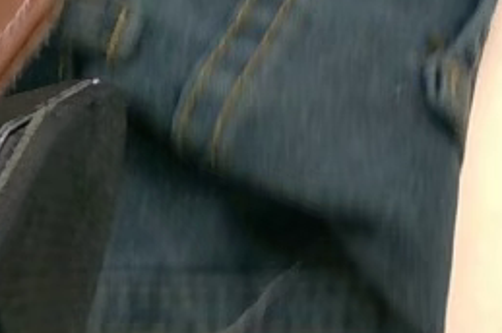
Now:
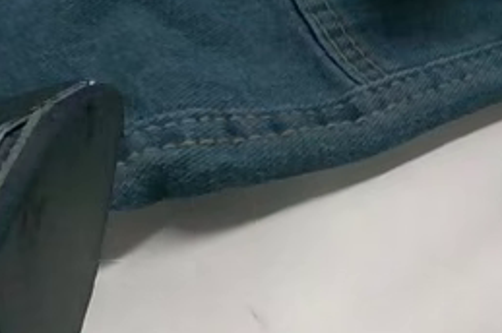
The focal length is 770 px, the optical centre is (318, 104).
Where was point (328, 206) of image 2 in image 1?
out of view
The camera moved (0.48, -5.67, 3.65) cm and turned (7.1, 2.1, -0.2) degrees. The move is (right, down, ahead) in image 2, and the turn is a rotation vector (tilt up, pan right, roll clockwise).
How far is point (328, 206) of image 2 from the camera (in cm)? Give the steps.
In image 1: out of view, so can't triangulate
Depth by eye ≈ 19.4 cm
